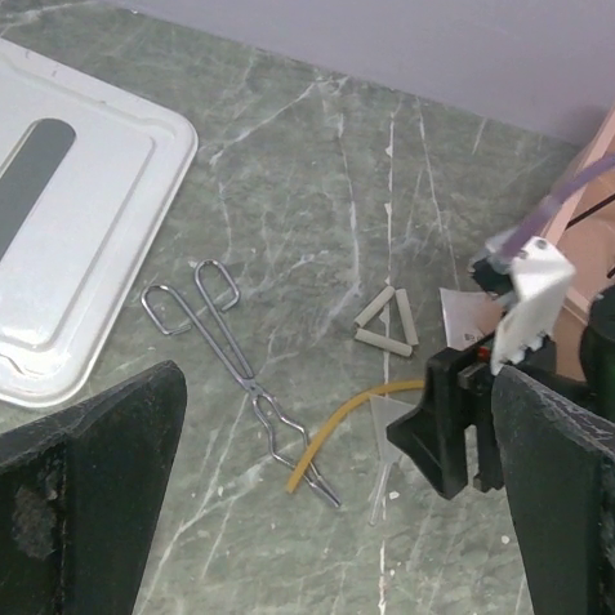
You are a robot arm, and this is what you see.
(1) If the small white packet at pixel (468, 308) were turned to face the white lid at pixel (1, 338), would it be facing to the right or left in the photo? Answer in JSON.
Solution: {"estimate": "left"}
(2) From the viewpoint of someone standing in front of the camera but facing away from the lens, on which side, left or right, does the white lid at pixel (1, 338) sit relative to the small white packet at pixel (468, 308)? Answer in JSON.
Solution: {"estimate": "left"}
